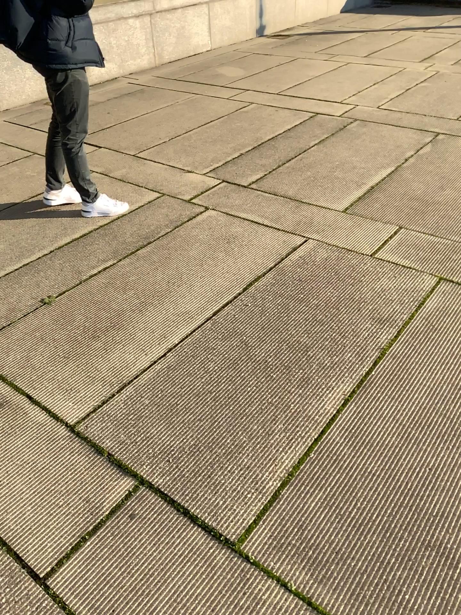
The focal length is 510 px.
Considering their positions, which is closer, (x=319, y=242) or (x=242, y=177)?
(x=319, y=242)

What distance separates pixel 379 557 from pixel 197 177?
9.41 ft

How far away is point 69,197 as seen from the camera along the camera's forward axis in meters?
3.47

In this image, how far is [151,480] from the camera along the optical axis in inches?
63.7

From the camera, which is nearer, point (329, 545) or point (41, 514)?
point (329, 545)

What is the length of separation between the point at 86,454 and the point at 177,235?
62.4 inches

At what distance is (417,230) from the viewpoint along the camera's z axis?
291 cm

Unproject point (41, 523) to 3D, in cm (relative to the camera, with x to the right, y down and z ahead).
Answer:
(-57, 68, 154)

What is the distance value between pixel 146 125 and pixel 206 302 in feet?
9.88

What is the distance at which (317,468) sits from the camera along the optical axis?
166cm

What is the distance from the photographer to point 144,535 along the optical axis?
4.89ft

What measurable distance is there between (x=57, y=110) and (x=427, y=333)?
223 cm

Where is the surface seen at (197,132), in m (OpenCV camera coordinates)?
(-0.29, -1.52, 4.57)

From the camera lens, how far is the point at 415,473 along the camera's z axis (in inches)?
64.1

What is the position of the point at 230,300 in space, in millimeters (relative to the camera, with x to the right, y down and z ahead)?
(5, -3, 2443)

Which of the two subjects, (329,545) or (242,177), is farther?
(242,177)

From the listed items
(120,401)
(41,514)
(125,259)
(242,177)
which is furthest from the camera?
(242,177)

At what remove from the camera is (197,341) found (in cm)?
220

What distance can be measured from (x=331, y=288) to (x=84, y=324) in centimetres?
119

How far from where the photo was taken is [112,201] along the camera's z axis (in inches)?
132

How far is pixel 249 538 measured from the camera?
4.83ft

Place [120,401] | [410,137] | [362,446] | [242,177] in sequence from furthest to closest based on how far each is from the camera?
[410,137]
[242,177]
[120,401]
[362,446]

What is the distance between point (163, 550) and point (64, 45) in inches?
92.6
